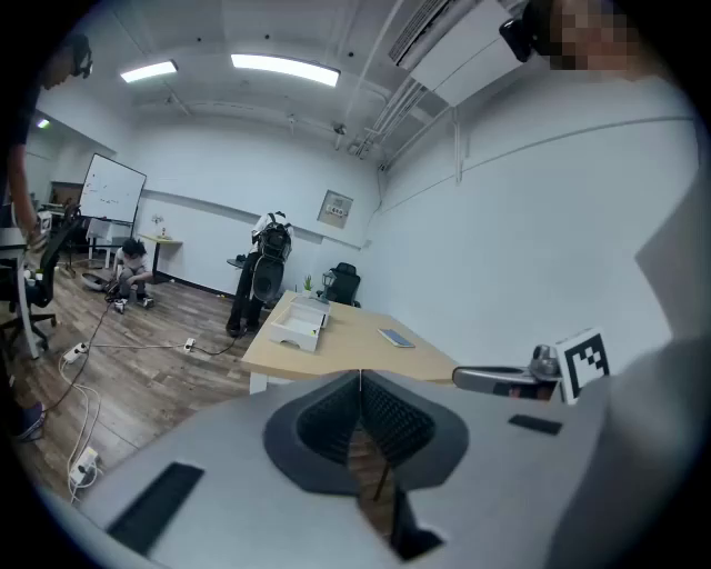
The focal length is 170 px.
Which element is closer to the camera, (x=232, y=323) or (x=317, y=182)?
(x=232, y=323)

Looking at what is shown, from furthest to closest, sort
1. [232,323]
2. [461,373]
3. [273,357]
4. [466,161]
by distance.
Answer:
[232,323] → [466,161] → [273,357] → [461,373]

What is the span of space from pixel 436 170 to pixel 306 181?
1967 millimetres

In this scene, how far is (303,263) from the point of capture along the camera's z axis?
2.653 m

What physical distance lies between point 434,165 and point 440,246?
100.2cm

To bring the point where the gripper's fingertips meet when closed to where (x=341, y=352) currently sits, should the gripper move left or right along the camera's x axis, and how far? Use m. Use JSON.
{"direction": "left", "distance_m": 0.071}

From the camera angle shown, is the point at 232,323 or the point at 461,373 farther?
the point at 232,323

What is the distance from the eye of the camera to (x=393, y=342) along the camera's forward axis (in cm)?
88.1

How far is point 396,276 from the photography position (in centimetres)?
178.5

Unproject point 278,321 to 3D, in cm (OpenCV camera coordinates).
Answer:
(-30.2, 14.1, 59.5)

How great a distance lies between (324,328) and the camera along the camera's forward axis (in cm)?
80.5

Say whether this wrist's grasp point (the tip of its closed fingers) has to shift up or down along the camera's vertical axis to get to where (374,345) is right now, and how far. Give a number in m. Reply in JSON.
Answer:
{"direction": "down", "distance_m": 0.247}

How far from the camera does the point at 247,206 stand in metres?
2.216

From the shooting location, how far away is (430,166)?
155.2 centimetres

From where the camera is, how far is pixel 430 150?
158.7 cm

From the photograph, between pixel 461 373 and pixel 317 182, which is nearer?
pixel 461 373

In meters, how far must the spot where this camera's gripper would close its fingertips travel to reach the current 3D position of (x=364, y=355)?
0.603

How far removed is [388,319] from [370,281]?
3.127 ft

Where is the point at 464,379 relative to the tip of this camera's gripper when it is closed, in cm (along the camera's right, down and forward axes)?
(12.8, 6.7, 6.5)

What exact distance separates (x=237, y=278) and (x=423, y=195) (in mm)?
2930

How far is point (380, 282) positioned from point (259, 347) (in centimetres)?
172.4

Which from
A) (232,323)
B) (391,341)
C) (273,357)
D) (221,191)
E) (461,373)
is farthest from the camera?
(221,191)

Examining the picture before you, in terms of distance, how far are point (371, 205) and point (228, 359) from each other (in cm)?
293.8

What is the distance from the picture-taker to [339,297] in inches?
103.89

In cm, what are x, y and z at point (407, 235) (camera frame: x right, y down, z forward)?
(54.0, -54.5, 175.3)

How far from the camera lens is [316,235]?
2.630 meters

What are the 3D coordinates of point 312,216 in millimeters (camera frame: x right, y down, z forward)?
(-723, -1106, 2539)
